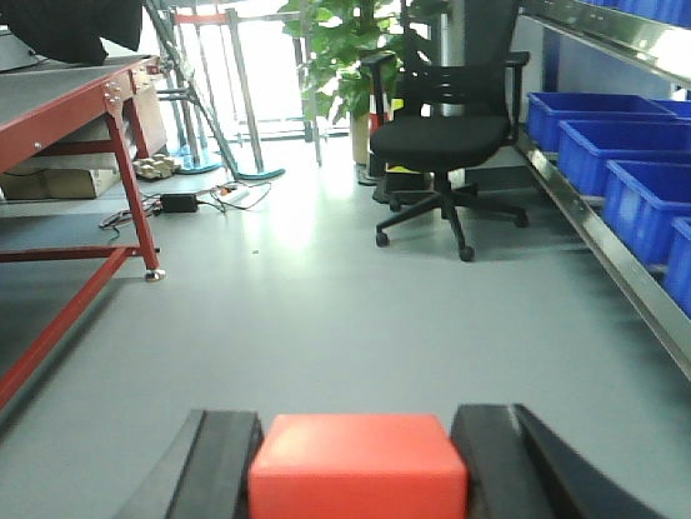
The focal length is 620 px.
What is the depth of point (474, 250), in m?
2.37
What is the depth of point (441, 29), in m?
3.04
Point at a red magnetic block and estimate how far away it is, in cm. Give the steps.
Pixel: (359, 494)
Edge pixels: (250, 507), (464, 507)
Size in the image = 464 − 250 = 214 px
Physical size ≈ 3.1 cm
Distance = focal length × physical size / size in the image = 620 × 3.1 / 214 = 9.0 cm
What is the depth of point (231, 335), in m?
2.05
